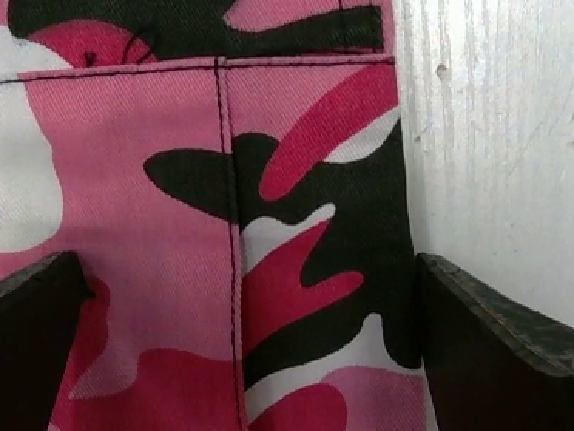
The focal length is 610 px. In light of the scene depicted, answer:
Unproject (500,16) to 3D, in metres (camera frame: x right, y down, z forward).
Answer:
(0.050, -0.046, 0.141)

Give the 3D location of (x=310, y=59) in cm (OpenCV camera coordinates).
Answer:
(0.5, -3.4, 13.3)

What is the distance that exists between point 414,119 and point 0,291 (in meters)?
0.098

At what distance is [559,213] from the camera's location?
0.148 metres

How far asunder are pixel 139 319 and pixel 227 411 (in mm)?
31

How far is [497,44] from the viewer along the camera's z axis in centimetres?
14.2

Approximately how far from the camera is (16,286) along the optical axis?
115 mm

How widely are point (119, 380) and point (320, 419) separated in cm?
4.9

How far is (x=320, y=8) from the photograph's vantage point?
0.134 m

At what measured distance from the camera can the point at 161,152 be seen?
13.7 cm

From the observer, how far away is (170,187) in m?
0.138

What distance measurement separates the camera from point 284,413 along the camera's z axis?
0.482ft

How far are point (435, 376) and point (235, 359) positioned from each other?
46 millimetres

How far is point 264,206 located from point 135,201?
0.098ft

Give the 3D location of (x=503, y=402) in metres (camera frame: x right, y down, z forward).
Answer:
(0.033, 0.028, 0.094)

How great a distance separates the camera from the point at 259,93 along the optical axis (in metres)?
0.134

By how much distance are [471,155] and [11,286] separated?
10.6 cm

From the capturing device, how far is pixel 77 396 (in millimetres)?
148

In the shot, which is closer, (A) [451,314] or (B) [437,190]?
(A) [451,314]
